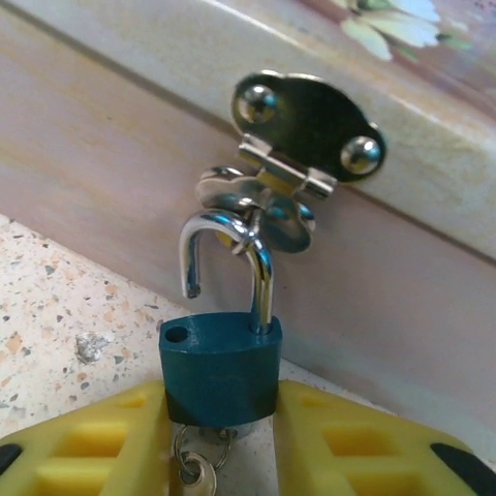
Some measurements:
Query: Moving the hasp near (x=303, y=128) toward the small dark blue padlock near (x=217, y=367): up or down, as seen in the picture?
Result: down
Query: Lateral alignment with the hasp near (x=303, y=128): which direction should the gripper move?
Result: right
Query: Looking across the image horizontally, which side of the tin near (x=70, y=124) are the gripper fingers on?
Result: right
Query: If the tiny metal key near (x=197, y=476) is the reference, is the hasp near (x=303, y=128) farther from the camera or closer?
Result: closer
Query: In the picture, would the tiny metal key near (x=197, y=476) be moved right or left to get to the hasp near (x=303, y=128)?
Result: right
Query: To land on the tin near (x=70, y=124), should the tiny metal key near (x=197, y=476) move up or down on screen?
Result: up
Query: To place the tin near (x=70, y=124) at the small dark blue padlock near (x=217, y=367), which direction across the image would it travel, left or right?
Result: right
